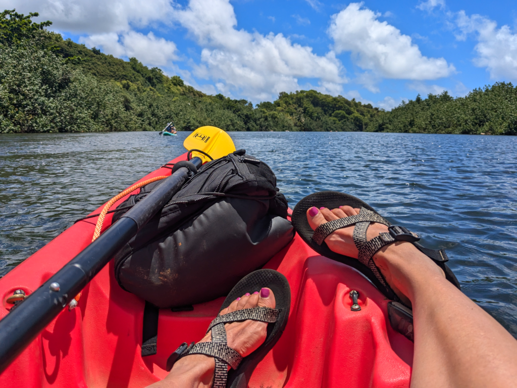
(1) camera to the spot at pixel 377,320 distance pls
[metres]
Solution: 0.473 m
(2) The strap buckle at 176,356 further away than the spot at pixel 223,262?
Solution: No
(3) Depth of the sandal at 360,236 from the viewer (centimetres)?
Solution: 53.4 cm
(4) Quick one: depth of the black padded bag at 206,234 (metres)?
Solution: 0.540 m
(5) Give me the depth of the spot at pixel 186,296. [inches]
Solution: 22.3 in
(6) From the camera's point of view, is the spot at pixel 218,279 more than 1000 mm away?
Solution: No
